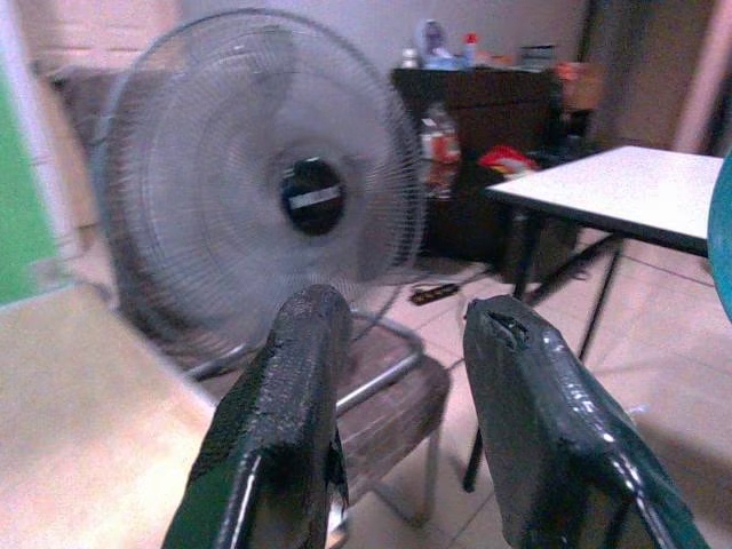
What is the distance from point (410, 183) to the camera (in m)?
0.610

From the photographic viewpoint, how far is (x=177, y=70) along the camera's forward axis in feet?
1.594

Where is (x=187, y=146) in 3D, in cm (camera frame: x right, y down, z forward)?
(-19.5, -13.6, 49.9)

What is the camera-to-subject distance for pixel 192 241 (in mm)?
513

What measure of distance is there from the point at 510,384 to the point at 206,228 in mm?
492

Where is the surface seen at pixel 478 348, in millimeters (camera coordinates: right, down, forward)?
(21, 14, 90)

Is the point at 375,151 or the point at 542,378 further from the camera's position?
the point at 375,151

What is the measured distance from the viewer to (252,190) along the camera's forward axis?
52.8 centimetres

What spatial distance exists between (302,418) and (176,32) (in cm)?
53.5

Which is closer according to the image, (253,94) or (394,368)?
(253,94)

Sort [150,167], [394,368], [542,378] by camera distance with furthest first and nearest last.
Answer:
[394,368], [150,167], [542,378]

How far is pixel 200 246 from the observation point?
1.697 ft

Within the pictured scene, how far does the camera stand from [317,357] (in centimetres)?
7.1

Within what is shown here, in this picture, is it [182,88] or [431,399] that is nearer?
[182,88]

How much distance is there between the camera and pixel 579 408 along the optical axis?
0.062m

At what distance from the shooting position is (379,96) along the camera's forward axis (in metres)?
0.579

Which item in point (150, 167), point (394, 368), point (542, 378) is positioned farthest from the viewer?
point (394, 368)

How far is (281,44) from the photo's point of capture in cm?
52.1

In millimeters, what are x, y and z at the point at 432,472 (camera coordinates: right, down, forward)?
(126, 397, 926)

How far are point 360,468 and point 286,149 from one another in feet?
1.456

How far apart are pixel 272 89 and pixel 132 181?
0.595 ft

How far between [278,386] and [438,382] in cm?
71.4

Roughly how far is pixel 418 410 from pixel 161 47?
58.4 cm
